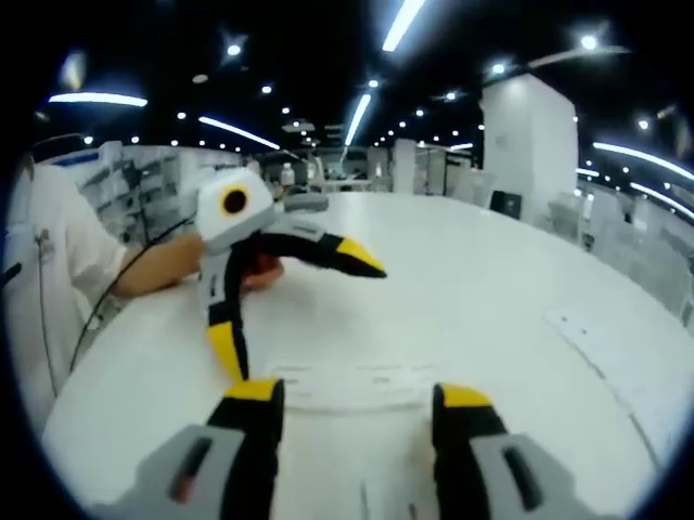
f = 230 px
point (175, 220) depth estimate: 329.6 cm
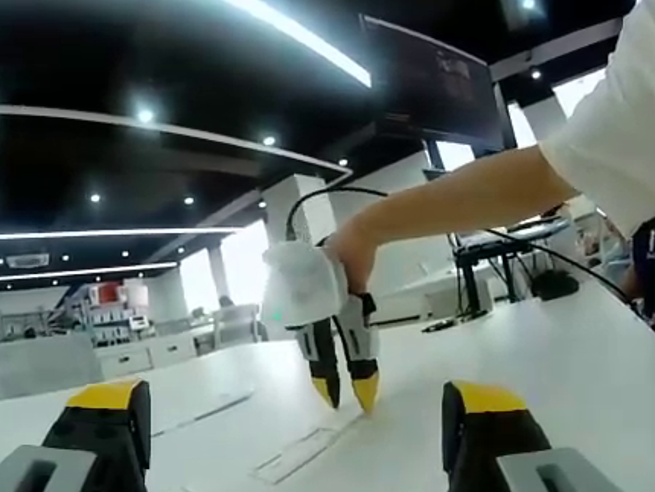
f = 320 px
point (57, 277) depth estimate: 441.7 cm
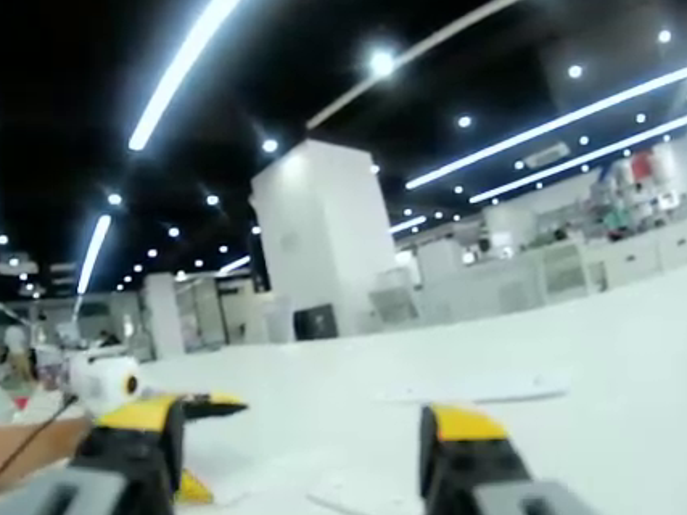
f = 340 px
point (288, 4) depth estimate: 182.8 cm
